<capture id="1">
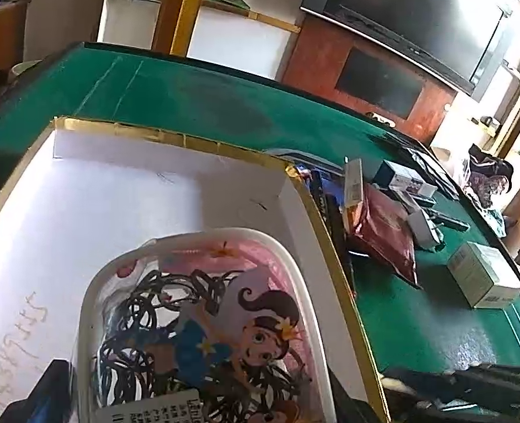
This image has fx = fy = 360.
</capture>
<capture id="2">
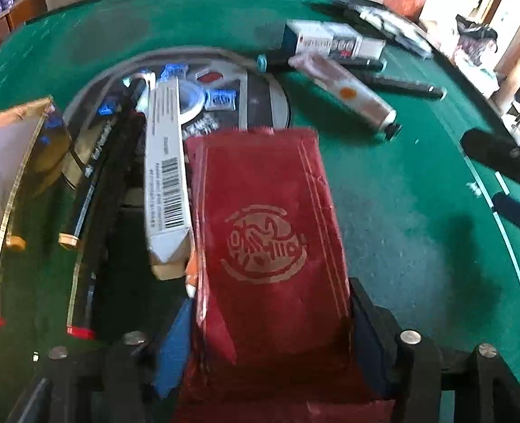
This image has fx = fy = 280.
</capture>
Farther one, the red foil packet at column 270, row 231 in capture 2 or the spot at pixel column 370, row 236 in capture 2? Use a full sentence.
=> Ranking the red foil packet at column 270, row 231 in capture 2 and the spot at pixel column 370, row 236 in capture 2 by depth, the farther comes out as the spot at pixel column 370, row 236 in capture 2.
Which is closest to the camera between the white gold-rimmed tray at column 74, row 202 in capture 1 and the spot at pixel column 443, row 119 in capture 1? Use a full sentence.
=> The nearer to the camera, of the white gold-rimmed tray at column 74, row 202 in capture 1 and the spot at pixel column 443, row 119 in capture 1, is the white gold-rimmed tray at column 74, row 202 in capture 1.
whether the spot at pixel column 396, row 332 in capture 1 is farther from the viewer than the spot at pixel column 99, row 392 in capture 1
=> Yes.
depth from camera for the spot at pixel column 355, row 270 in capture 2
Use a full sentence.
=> Relative to the camera, the spot at pixel column 355, row 270 in capture 2 sits at a depth of 144 millimetres.
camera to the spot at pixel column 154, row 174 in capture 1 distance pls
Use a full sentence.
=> The spot at pixel column 154, row 174 in capture 1 appears at a camera distance of 317 millimetres.
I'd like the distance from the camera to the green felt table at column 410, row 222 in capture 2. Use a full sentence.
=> The estimated depth of the green felt table at column 410, row 222 in capture 2 from the camera is 164 millimetres.
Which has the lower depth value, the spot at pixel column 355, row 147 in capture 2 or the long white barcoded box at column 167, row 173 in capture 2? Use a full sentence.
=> For the spot at pixel column 355, row 147 in capture 2 versus the long white barcoded box at column 167, row 173 in capture 2, closer to the camera is the long white barcoded box at column 167, row 173 in capture 2.
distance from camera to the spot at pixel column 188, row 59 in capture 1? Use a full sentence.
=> The spot at pixel column 188, row 59 in capture 1 has a depth from the camera of 676 millimetres.
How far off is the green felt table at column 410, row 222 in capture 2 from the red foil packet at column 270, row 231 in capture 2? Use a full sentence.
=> The distance from the red foil packet at column 270, row 231 in capture 2 to the green felt table at column 410, row 222 in capture 2 is 108 millimetres.
